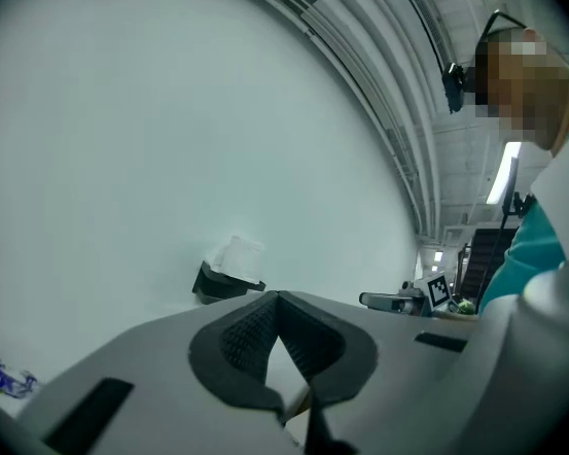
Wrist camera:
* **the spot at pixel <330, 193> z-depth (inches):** 30.0
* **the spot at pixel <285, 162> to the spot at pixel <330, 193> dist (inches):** 12.4
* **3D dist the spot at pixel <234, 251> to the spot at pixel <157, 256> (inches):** 7.7
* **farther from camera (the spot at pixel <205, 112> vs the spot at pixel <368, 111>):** spot at pixel <368, 111>
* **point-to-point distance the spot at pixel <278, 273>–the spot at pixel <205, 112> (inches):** 23.1
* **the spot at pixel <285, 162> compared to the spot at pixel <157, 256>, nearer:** spot at pixel <157, 256>
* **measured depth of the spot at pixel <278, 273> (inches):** 22.0
